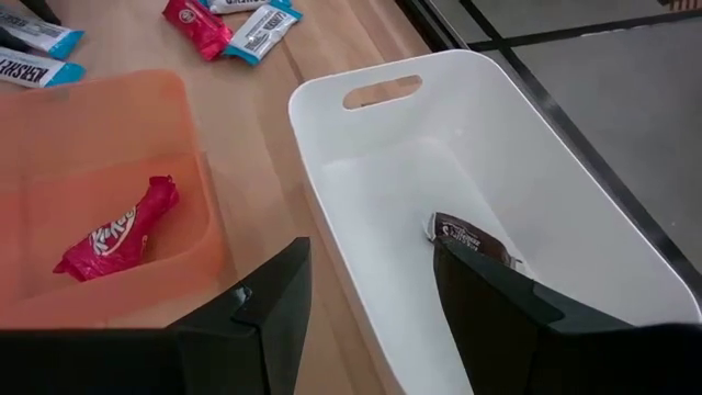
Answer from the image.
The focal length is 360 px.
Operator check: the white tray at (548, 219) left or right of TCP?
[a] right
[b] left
a
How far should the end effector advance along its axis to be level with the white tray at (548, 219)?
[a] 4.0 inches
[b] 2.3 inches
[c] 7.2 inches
a
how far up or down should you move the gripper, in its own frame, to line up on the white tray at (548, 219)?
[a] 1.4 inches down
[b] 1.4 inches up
a
